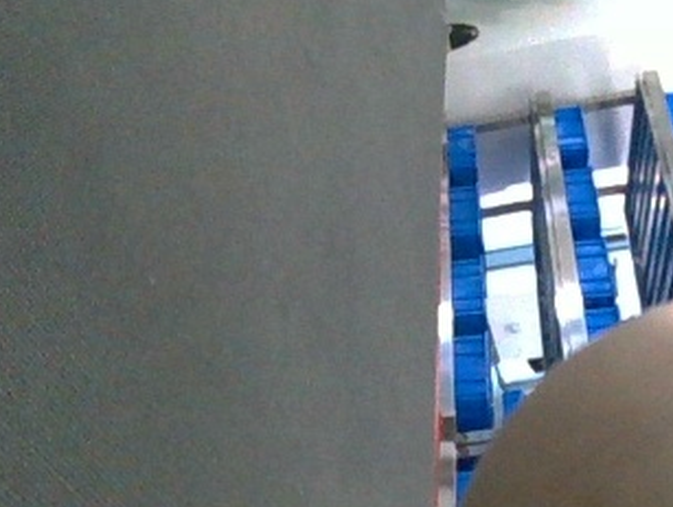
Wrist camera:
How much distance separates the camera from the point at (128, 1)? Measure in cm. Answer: 37.2 cm
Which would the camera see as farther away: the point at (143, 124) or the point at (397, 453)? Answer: the point at (397, 453)
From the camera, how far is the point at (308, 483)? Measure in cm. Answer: 45.8 cm
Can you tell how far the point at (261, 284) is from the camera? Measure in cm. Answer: 45.1 cm
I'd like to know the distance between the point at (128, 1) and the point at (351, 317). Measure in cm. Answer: 28.4 cm
